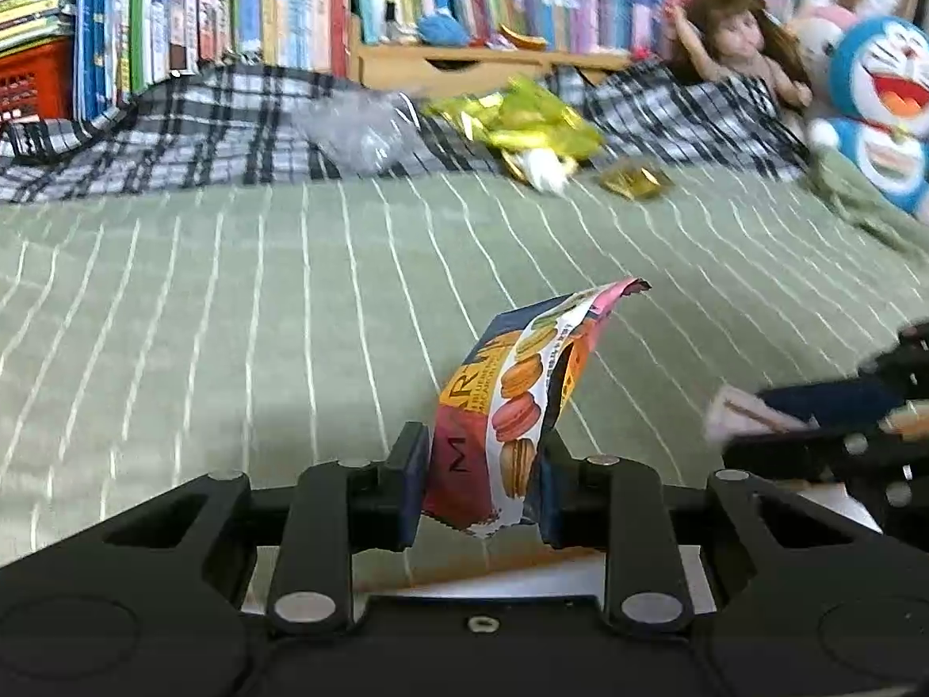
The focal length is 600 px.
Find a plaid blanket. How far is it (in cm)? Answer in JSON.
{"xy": [210, 109], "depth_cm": 62.6}
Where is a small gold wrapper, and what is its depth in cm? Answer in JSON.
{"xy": [637, 181], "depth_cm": 49.8}
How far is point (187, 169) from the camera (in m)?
0.508
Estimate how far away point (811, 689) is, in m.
0.042
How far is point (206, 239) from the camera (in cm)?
37.5
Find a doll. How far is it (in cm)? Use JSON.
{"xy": [730, 34], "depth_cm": 66.7}
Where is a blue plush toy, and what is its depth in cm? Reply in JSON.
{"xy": [888, 74], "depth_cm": 52.6}
